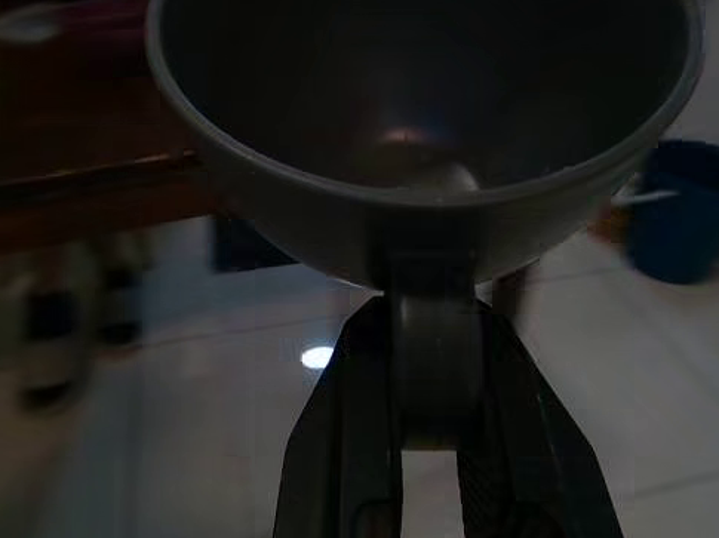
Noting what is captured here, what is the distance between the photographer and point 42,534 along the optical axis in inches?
34.02

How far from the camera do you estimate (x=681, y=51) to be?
0.291 ft

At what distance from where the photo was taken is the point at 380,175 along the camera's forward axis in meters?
0.161

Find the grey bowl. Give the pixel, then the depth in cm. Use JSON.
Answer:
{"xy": [424, 80], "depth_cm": 15.4}

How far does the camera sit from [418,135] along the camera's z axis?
0.161 metres

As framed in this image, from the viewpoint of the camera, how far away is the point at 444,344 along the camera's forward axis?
0.081 meters

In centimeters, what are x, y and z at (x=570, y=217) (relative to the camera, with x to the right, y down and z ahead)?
(3.1, -0.8, 8.8)

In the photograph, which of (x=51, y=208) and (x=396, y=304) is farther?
(x=51, y=208)

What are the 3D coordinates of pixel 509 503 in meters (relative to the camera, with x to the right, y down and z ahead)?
(0.017, 0.027, 0.072)

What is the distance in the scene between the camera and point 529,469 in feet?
0.238

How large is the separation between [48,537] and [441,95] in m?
0.946

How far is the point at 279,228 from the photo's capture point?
3.64 inches

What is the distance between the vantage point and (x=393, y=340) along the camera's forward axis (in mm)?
82

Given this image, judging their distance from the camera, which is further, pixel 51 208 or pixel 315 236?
pixel 51 208

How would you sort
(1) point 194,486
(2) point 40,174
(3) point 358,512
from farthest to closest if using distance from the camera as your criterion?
(1) point 194,486 > (2) point 40,174 > (3) point 358,512

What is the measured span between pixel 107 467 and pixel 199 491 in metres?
0.156

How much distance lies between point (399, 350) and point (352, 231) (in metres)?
0.017

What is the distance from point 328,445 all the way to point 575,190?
4.6cm
